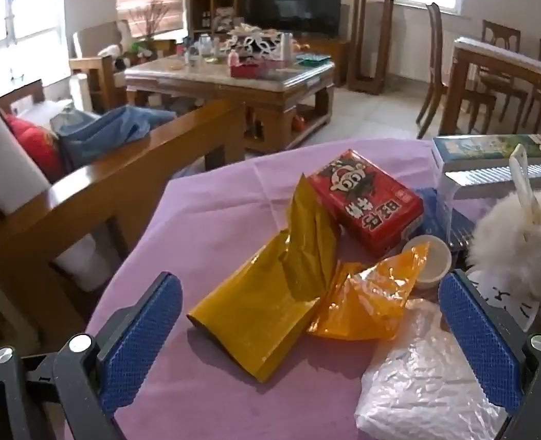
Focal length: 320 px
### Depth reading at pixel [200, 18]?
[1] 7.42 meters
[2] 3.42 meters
[2]

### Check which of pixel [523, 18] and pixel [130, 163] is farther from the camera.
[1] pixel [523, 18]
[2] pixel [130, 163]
[1]

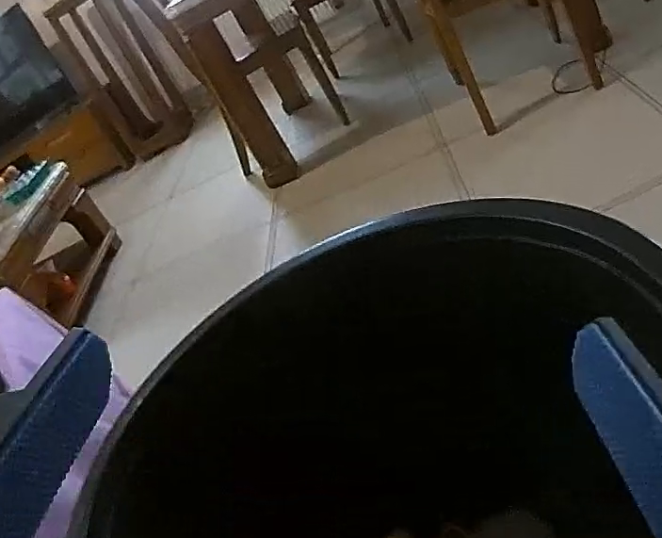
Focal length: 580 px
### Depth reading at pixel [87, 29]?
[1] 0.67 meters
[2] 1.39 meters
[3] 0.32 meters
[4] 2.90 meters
[4]

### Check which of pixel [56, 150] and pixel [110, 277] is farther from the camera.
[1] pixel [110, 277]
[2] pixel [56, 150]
[2]

